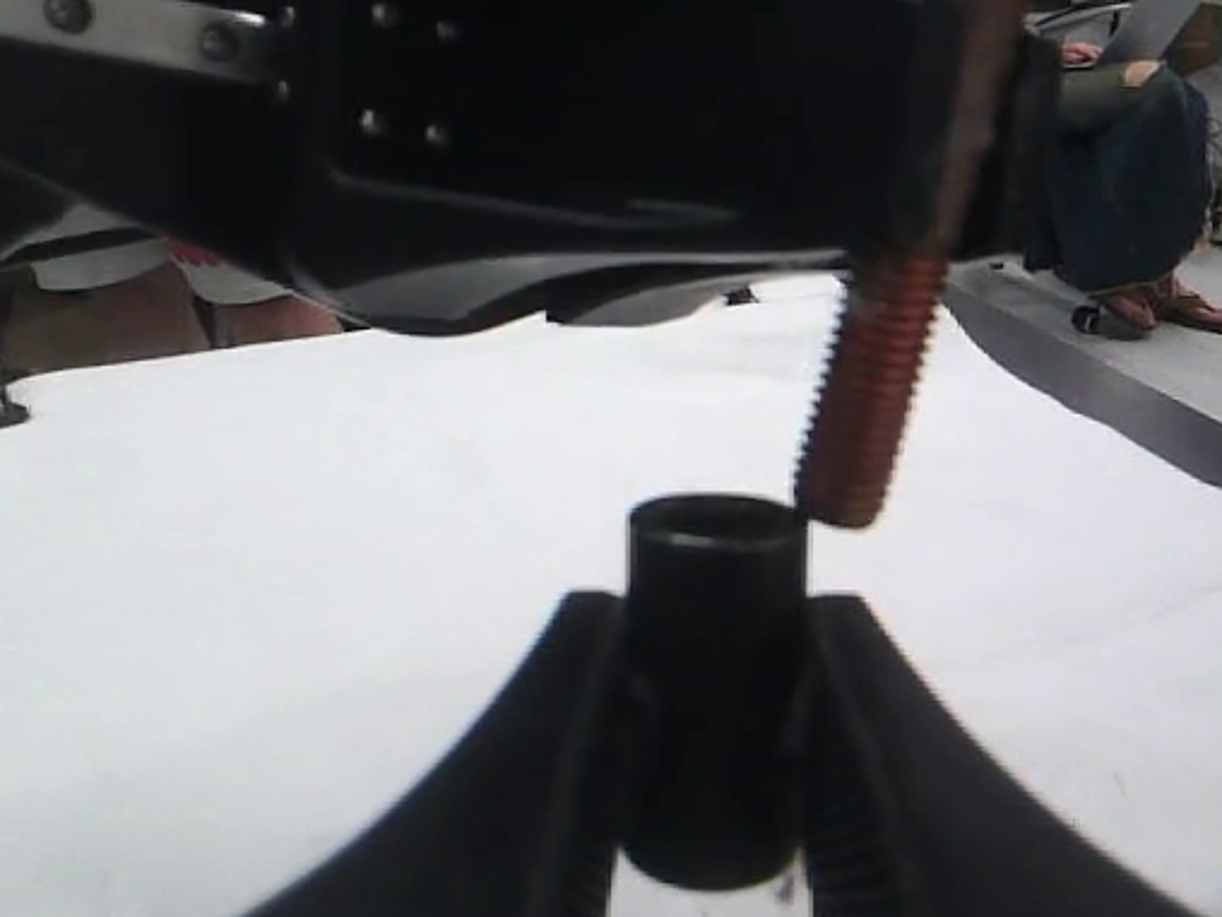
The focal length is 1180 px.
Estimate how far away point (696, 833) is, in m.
0.106
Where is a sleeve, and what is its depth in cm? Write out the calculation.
Location: (718, 552)
Edges: (700, 889), (715, 495)
Apparent span = sqrt((715 - 700)^2 + (889 - 495)^2) = 394 px
Real span: about 3.5 cm
Distance from the camera = focal length * real span / apparent span = 1180 * 3.5 / 394 = 10.5 cm
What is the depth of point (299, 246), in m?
0.134
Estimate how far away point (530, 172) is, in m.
0.130
